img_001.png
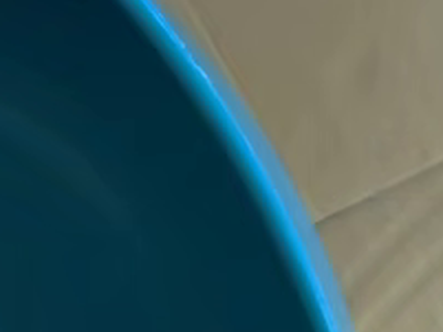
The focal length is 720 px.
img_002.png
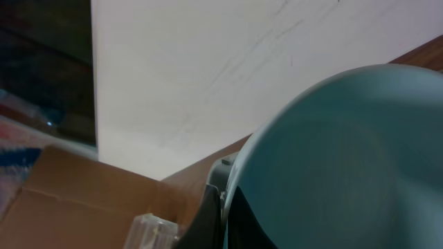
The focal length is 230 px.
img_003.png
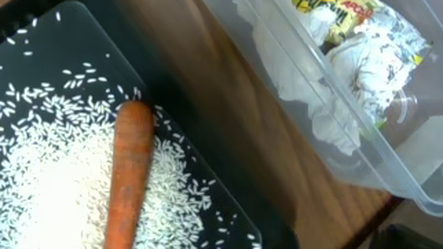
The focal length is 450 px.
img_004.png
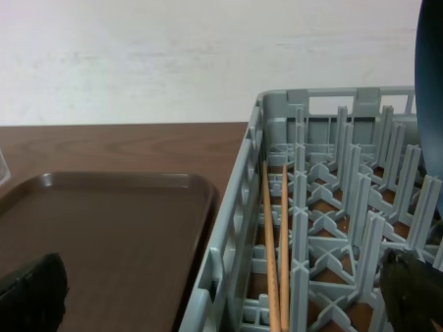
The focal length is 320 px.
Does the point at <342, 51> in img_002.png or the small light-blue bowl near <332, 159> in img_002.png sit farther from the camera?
The point at <342, 51> in img_002.png
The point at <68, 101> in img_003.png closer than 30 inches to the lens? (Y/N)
Y
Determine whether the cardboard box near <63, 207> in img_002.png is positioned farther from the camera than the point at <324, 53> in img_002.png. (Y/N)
Y
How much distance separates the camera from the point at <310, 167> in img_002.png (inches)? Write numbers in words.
Five inches
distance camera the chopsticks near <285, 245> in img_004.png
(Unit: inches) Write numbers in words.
Twelve inches
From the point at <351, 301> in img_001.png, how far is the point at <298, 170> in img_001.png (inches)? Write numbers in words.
Four inches
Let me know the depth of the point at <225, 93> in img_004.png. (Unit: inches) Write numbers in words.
Twenty-four inches
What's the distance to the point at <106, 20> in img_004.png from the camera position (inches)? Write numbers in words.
Twenty-three inches
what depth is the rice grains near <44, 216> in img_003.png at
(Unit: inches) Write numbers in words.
Twelve inches
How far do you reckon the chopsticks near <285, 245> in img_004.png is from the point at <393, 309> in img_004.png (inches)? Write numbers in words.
Nine inches
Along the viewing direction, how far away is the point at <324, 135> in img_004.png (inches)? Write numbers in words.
Nineteen inches
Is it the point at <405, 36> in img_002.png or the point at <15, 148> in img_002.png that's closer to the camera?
The point at <405, 36> in img_002.png
